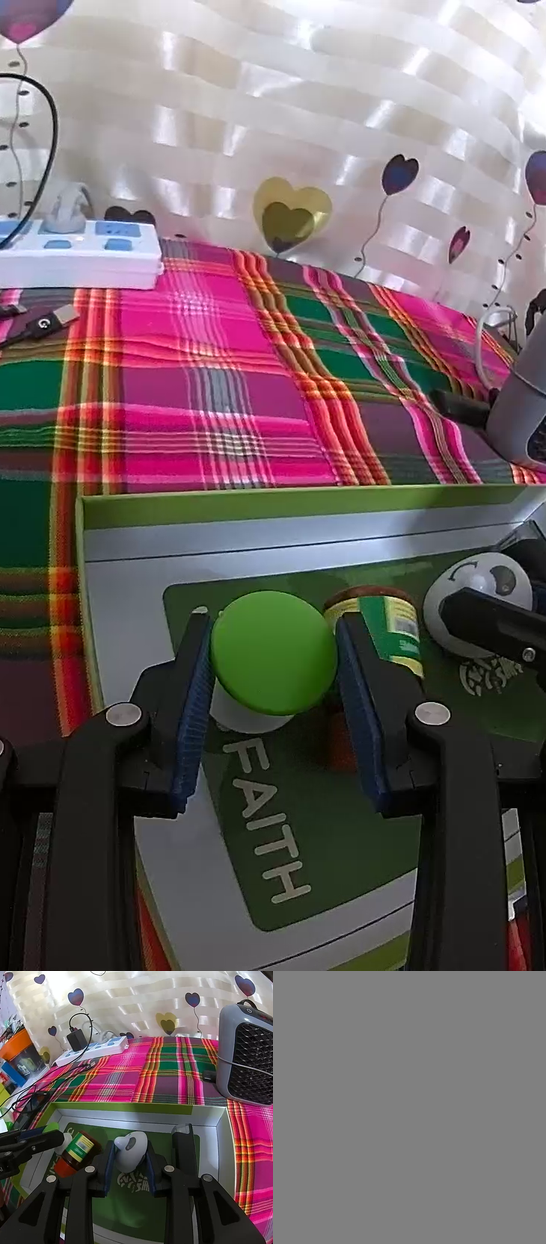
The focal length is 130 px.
Find the depth of the spot at (63, 1052). Answer in centimetres. Tell me briefly.
Answer:
Looks like 46.2 centimeters.
What's the camera's distance to the green box @ (219, 1118)? Answer in centimetres. Tell me briefly.
Answer:
About 11.8 centimeters from the camera.
Please tell me the depth of the spot at (236, 1121) as seen from the camera. Answer in centimetres. Tell me briefly.
Answer:
Maybe 13.1 centimeters.
Which is further into the scene, the spot at (21, 1076) or the spot at (120, 1040)? Answer in a sentence.
Answer:
That would be the spot at (21, 1076).
How long would a straight line from the spot at (121, 1081) to the green box @ (219, 1118) be? Answer in centimetres. Tell me briefly.
Answer:
Somewhere around 17.0 centimeters.
distance from camera to the spot at (159, 1049)? Answer in centimetres. Answer in a sentence.
Answer:
The spot at (159, 1049) sits about 28.9 centimeters away.
